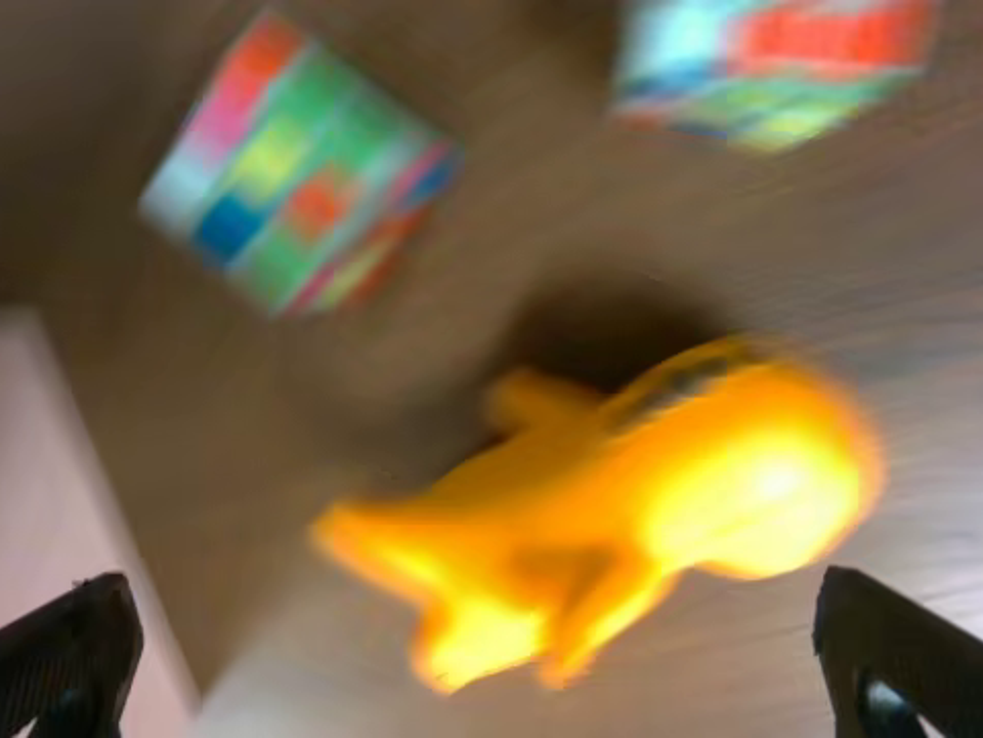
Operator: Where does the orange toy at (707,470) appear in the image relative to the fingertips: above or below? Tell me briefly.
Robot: In the image, the orange toy at (707,470) is above the fingertips.
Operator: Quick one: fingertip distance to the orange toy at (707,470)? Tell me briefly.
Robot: Something like 3.9 inches.
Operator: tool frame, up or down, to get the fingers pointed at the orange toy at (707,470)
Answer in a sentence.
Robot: It's down.
